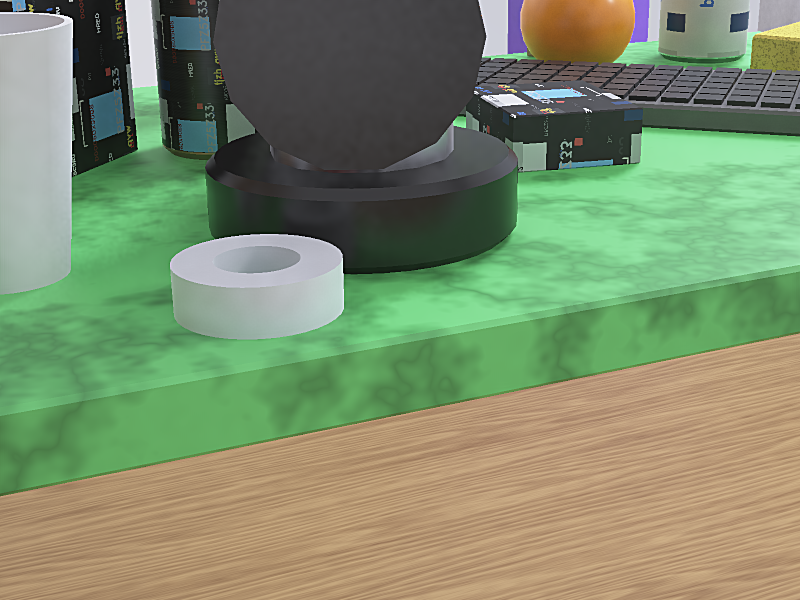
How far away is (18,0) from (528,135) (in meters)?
0.256

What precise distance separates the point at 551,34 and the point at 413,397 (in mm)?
498

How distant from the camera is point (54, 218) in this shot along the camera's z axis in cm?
49.1

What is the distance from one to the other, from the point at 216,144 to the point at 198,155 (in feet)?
0.041

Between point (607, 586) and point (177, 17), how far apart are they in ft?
4.456

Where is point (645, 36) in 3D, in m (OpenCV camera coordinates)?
(0.621, -0.667, 3.222)

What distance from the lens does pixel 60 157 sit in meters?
0.486

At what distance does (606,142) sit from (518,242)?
0.142 m

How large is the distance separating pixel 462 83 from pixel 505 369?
0.111m

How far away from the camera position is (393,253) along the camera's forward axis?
19.66 inches

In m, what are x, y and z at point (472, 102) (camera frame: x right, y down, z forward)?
(0.040, -0.110, 0.709)

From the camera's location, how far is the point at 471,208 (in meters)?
0.510

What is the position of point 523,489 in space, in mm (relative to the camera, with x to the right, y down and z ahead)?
(204, 313, 2105)

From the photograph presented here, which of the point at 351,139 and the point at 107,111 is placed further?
the point at 107,111

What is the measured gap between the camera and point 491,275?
0.501 meters

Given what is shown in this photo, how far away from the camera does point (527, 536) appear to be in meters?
1.963

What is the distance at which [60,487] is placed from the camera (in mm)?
2136

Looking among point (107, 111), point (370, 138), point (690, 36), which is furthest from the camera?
point (690, 36)

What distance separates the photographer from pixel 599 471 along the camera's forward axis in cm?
216.0

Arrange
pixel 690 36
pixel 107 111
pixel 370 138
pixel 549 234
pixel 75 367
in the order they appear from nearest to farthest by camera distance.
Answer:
pixel 75 367
pixel 370 138
pixel 549 234
pixel 107 111
pixel 690 36

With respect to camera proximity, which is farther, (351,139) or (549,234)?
(549,234)

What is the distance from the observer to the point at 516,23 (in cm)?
341.5
